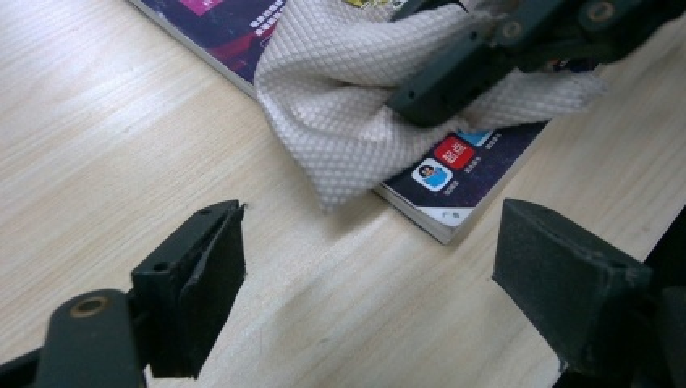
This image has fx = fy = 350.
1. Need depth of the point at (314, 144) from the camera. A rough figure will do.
5 in
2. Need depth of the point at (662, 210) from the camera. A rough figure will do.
5 in
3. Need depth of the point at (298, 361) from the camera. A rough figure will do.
5 in
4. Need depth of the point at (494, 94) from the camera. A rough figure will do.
5 in
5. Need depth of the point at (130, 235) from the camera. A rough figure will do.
6 in
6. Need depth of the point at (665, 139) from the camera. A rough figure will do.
6 in
